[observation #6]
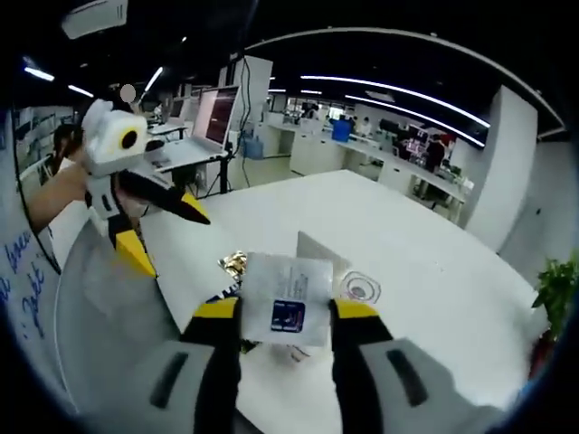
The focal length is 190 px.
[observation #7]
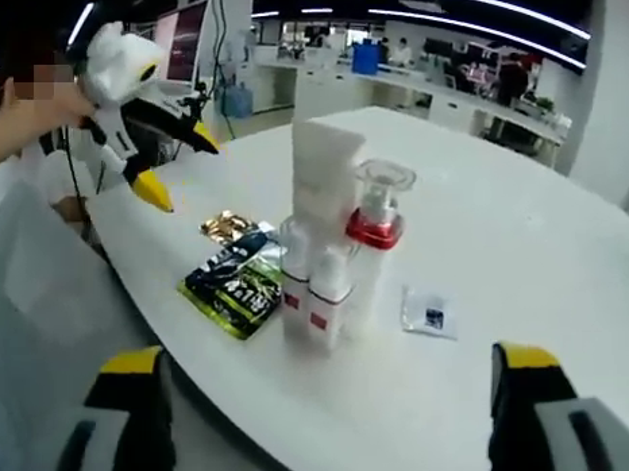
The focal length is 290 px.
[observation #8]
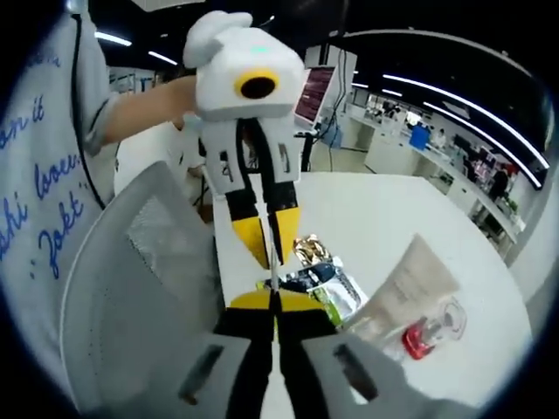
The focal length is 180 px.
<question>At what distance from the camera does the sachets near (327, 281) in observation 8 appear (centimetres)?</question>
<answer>27.6 centimetres.</answer>
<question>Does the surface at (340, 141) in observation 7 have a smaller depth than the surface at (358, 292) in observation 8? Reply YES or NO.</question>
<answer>YES.</answer>
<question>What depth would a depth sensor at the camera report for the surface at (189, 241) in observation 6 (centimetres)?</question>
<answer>39.6 centimetres.</answer>
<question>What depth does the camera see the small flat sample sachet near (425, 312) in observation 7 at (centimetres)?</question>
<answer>28.6 centimetres.</answer>
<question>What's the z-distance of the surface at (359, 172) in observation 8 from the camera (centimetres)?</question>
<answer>261.1 centimetres.</answer>
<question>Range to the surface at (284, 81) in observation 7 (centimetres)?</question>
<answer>350.1 centimetres.</answer>
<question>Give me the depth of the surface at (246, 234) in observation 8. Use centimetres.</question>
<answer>13.5 centimetres.</answer>
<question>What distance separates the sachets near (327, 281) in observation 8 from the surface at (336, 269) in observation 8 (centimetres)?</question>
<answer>3.5 centimetres.</answer>
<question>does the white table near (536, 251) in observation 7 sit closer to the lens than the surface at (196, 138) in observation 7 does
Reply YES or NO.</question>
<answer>NO.</answer>
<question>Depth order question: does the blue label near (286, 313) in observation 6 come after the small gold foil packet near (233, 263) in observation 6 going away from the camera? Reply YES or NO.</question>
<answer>NO.</answer>
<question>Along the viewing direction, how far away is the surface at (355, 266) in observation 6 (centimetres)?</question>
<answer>41.3 centimetres.</answer>
